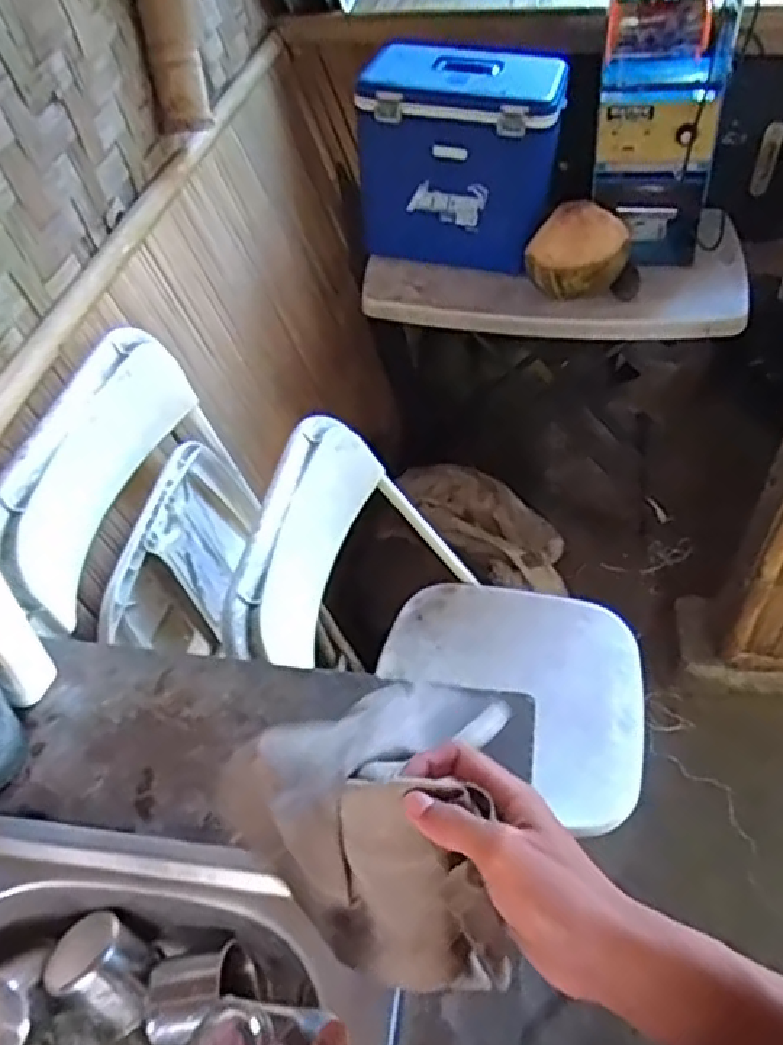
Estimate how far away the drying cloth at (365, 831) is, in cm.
48.8
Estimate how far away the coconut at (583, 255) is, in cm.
151.6
